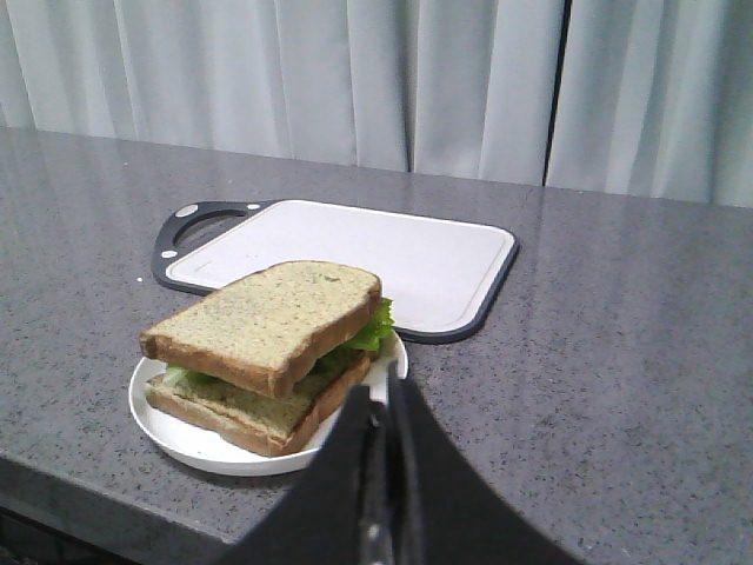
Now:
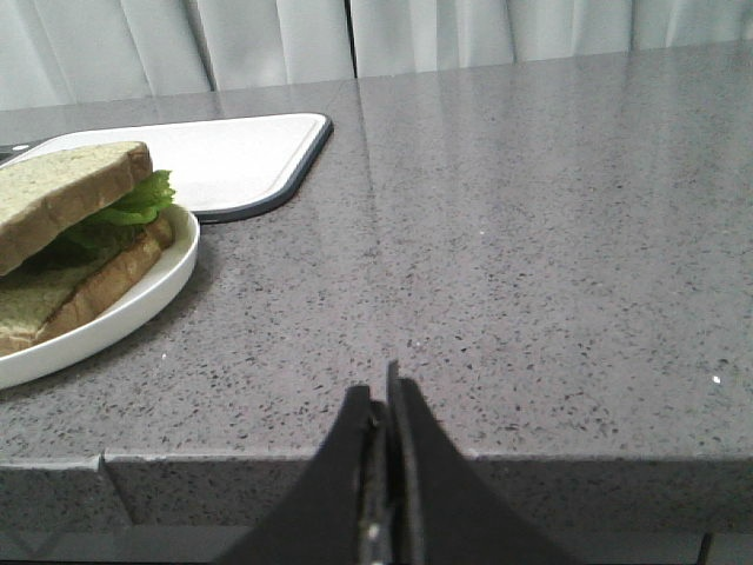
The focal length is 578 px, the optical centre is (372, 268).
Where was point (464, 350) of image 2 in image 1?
out of view
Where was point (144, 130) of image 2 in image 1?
[352, 211]
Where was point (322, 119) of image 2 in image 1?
[511, 239]
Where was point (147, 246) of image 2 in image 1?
[364, 364]
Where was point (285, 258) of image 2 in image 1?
[471, 403]
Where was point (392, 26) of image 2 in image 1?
[591, 147]
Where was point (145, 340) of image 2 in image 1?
hidden
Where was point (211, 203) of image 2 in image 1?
[410, 320]
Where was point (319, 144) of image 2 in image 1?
[506, 269]
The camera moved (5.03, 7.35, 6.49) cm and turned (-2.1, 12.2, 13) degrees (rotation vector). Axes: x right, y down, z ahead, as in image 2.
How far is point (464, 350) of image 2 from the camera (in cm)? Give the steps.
In image 1: out of view, so can't triangulate
Depth ≈ 24.2 cm
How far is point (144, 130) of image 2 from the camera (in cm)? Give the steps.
In image 1: (352, 211)
Lens distortion: small
Without the rotation = (352, 211) rotated by (2.1, -12.2, -13) degrees = (211, 208)
Parallax in y = 208 − 130 = 78 px
Pixels from centre = 208 − 268 = -60 px
Depth = (focal length × move down − pixels from centre × move ahead) / parallax = (578 × 7.35 − (-60) × 6.49) / 78 = (4248.3 − (-389.4)) / 78 = 4637.7 / 78 = 59.5 cm
